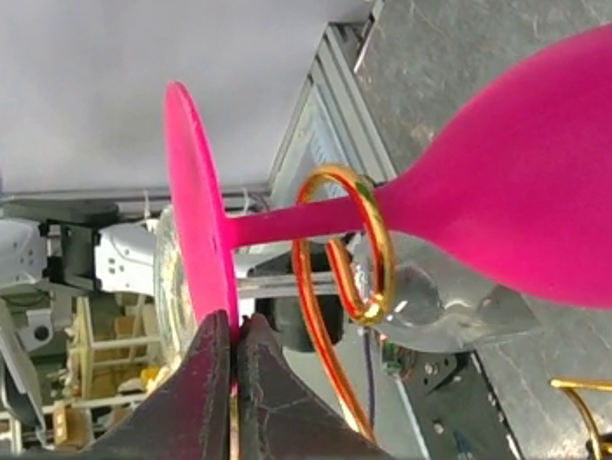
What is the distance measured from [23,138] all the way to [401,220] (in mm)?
703

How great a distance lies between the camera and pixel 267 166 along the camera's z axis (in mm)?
945

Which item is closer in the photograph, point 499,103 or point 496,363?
point 499,103

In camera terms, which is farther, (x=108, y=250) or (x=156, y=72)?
(x=156, y=72)

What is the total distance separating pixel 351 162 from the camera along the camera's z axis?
2.415 feet

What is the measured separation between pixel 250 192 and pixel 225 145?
4.08 inches

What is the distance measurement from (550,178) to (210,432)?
0.112 m

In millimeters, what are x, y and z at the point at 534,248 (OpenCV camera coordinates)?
(54, 4, 167)

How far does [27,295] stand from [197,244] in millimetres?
891

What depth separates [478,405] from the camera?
1.818ft

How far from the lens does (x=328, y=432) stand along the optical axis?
0.269ft

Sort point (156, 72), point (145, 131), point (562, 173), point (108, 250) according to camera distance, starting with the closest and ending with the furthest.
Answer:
point (562, 173)
point (108, 250)
point (156, 72)
point (145, 131)

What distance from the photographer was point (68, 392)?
4362mm

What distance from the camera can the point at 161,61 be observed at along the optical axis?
0.742m

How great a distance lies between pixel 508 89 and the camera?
17.9 cm

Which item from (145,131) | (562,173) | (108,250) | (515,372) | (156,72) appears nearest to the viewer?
(562,173)

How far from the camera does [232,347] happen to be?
122mm

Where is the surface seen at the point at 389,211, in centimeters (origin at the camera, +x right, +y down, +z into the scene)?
(2.1, -0.5, 17.7)

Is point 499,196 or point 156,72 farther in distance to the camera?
point 156,72

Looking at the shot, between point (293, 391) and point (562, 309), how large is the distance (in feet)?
1.357

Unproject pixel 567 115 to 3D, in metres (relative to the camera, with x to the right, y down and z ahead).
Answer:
(0.060, -0.026, 0.164)

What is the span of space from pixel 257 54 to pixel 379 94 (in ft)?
0.568

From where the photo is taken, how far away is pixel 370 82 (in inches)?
27.48
